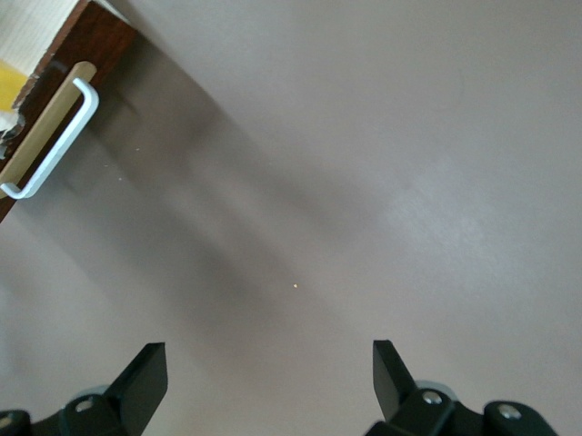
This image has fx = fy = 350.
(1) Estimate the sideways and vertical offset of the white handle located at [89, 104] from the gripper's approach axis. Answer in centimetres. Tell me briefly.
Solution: Go 21.2 centimetres left and 16.0 centimetres up.
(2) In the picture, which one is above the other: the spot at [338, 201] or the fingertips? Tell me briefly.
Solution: In the picture, the spot at [338, 201] is above the fingertips.
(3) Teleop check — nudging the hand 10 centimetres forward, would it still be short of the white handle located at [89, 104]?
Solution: Yep
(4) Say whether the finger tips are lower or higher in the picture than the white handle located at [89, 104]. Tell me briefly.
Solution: In the picture, the finger tips appear lower than the white handle located at [89, 104].
